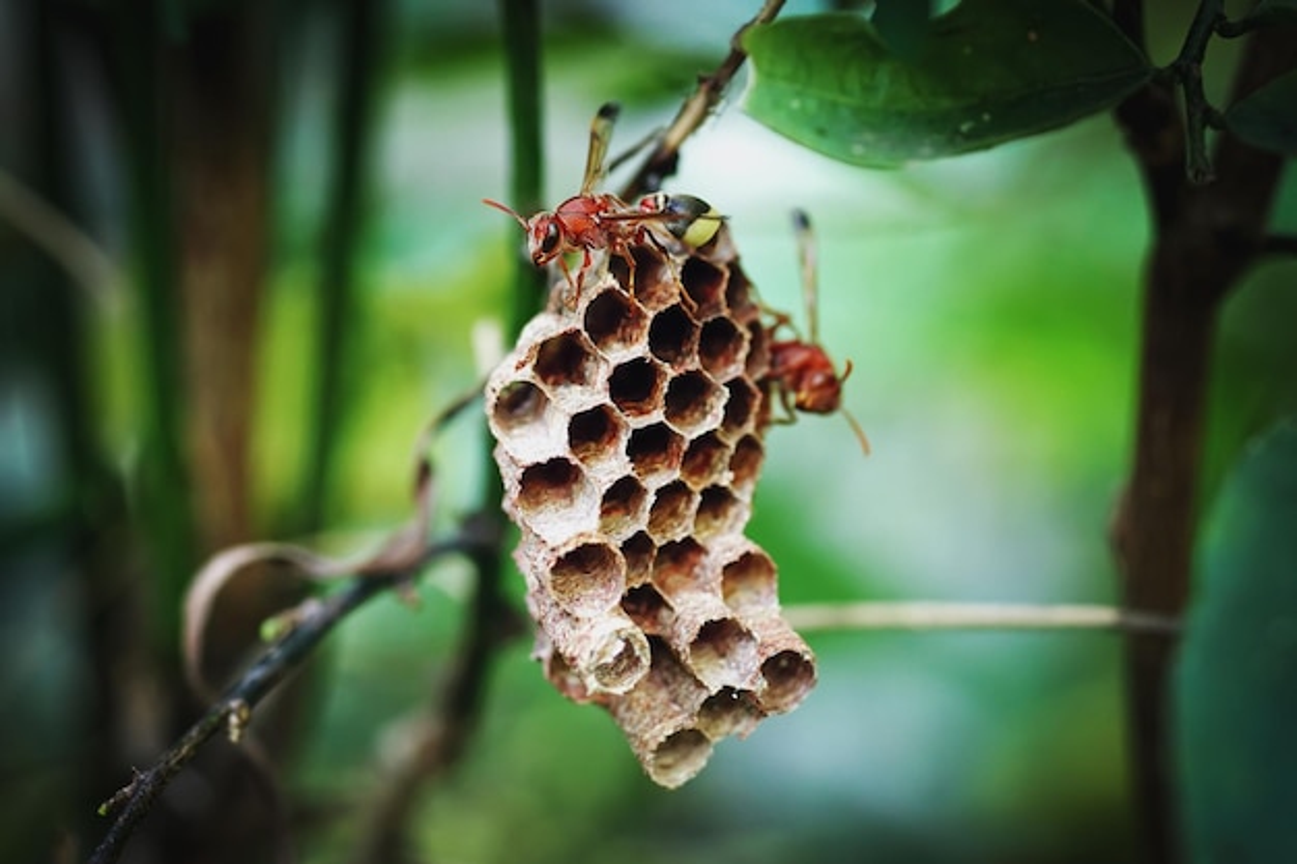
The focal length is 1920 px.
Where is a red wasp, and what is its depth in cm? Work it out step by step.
Pixel: (809, 357)
Endpoints: (794, 212), (867, 454)
Size in the image = sqrt((867 - 794)^2 + (454 - 212)^2) = 253 px
Actual size ≈ 2.1 cm
Distance = focal length * actual size / size in the image = 1920 * 2.1 / 253 = 15.9 cm
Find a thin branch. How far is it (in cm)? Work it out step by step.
Pixel: (970, 616)
Endpoints: (784, 612), (1177, 624)
Size in the image = sqrt((1177 - 784)^2 + (624 - 612)^2) = 393 px
Actual size ≈ 4.0 cm
Distance = focal length * actual size / size in the image = 1920 * 4.0 / 393 = 19.5 cm
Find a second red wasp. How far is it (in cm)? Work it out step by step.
Pixel: (612, 216)
Endpoints: (483, 202), (722, 216)
Size in the image = sqrt((722 - 483)^2 + (216 - 202)^2) = 239 px
Actual size ≈ 1.8 cm
Distance = focal length * actual size / size in the image = 1920 * 1.8 / 239 = 14.5 cm
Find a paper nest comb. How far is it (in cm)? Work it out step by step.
Pixel: (649, 502)
Endpoints: (620, 257), (678, 784)
Size in the image = sqrt((678 - 620)^2 + (784 - 257)^2) = 530 px
Actual size ≈ 4.0 cm
Distance = focal length * actual size / size in the image = 1920 * 4.0 / 530 = 14.5 cm
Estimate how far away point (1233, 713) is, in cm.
19.4
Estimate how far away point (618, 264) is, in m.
0.14
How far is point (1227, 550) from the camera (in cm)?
19.5
